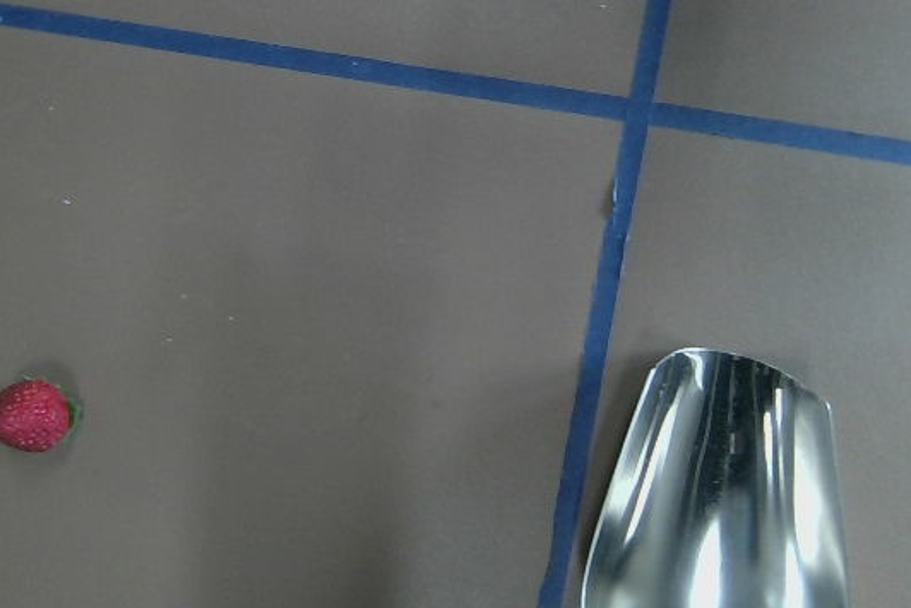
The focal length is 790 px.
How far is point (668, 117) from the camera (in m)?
0.331
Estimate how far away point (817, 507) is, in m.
0.309
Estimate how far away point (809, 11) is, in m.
0.326
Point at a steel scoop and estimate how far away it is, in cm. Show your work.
Position in the image: (716, 584)
Edge pixels: (596, 530), (841, 530)
Size in pixels = 841 − 596 = 245 px
Physical size ≈ 9.3 cm
Distance = focal length × physical size / size in pixels = 790 × 9.3 / 245 = 30.0 cm
